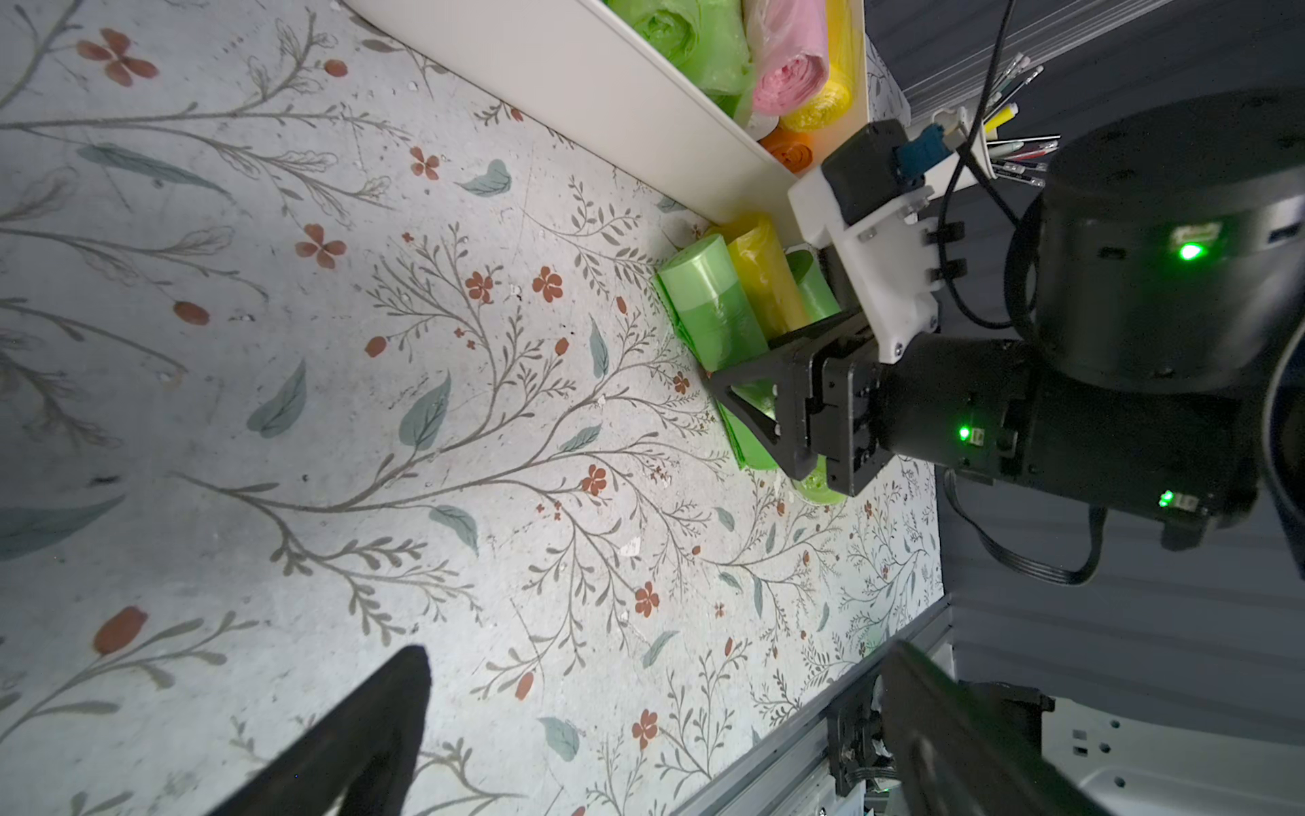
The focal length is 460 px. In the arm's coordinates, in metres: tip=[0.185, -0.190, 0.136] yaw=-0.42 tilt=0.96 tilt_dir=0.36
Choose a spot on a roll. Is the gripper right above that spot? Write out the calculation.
Roll: at (709, 311)
Spot straight below the gripper: (432, 581)
Gap right in the image ≈ 0.133 m
Gap up in the image ≈ 0.127 m
Image right, in the arm's axes = (cos(yaw), sin(yaw)) = (cos(-0.42), sin(-0.42)) = (0.913, -0.408)
Image up, in the arm's axes = (-sin(yaw), cos(yaw)) = (0.408, 0.913)
Move = gap right × image right + gap up × image up = 0.133 × (0.913, -0.408) + 0.127 × (0.408, 0.913) = (0.173, 0.062) m
Target = tip + move = (0.185, -0.190) + (0.173, 0.062) = (0.358, -0.128) m
Distance to move = √(0.173² + 0.062²) = 0.184 m
Lined up (within 0.02 m)? 0.184 ≥ 0.02, so no
